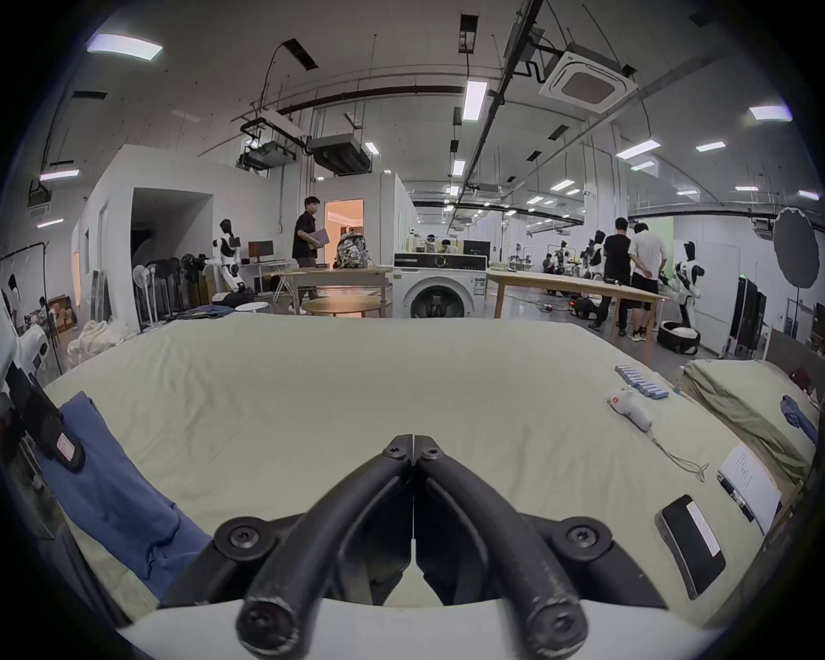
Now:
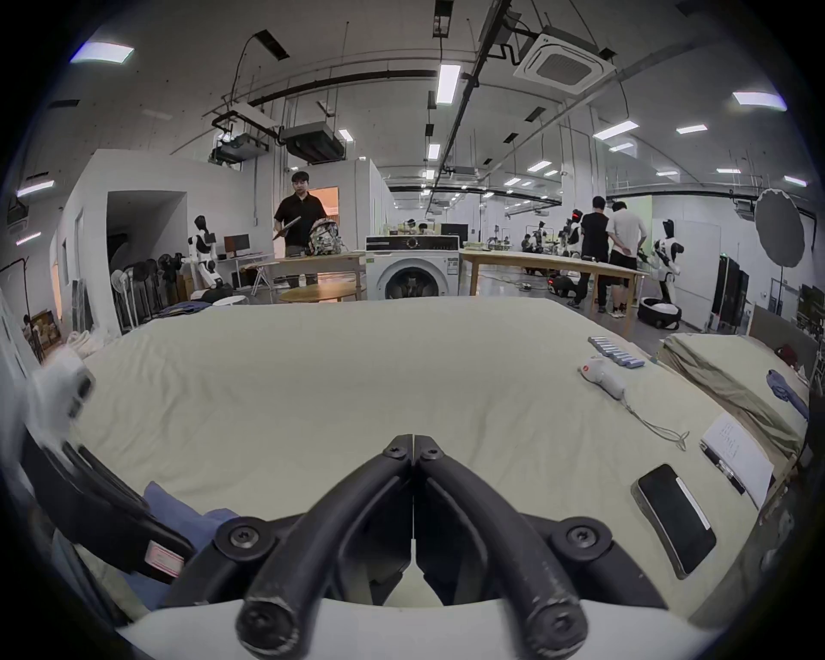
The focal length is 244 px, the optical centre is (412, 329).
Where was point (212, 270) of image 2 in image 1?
[235, 273]
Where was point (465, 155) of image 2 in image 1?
[489, 172]
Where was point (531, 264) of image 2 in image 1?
[555, 286]
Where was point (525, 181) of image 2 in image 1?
[548, 200]
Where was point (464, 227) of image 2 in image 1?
[486, 244]
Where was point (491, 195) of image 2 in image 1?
[514, 213]
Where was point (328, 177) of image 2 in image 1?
[353, 189]
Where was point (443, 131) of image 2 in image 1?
[468, 147]
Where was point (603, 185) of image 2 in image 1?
[625, 206]
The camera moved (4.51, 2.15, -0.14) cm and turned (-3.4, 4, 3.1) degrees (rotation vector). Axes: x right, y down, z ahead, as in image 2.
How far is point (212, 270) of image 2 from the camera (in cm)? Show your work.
Same point in image 1: (235, 273)
Lens distortion: too large to triangulate
Depth by eye ≈ 292.2 cm
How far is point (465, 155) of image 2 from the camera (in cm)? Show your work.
Same point in image 1: (489, 172)
Lens distortion: too large to triangulate
Depth by eye ≈ 710.2 cm
